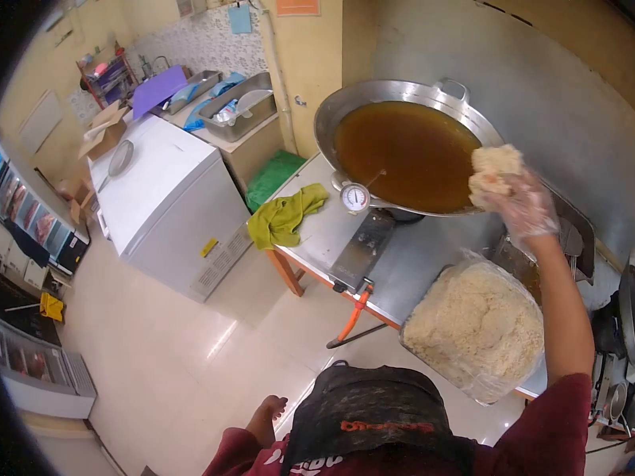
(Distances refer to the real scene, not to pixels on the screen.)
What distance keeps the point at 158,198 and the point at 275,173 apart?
2.093ft

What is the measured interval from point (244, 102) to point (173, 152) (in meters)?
0.480

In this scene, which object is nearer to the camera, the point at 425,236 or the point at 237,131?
the point at 425,236

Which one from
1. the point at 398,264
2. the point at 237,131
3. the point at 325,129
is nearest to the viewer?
the point at 325,129

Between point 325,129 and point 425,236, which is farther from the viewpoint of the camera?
point 425,236

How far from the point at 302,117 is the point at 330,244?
0.709 metres

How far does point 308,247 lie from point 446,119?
2.028ft

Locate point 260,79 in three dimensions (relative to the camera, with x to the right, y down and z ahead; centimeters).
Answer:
(-37.7, -94.5, 122.0)

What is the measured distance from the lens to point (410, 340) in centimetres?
51.0

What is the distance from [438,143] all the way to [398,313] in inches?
22.26

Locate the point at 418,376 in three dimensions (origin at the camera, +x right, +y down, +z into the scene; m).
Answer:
(0.299, 0.433, 0.619)

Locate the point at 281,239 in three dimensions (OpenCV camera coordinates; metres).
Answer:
(-0.111, 0.005, 0.748)

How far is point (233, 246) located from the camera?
1.421 meters

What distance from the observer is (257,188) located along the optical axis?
3.830ft

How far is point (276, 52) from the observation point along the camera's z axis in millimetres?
844

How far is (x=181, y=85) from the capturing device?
1378 millimetres

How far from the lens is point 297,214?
75.1 cm

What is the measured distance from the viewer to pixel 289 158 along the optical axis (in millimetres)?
1492

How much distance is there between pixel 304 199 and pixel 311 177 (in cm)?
13.0

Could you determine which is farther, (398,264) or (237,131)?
(237,131)

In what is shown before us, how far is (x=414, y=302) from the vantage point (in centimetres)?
66.2

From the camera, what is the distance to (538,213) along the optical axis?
0.780 ft

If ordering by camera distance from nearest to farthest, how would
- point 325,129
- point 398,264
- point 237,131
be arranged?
1. point 325,129
2. point 398,264
3. point 237,131
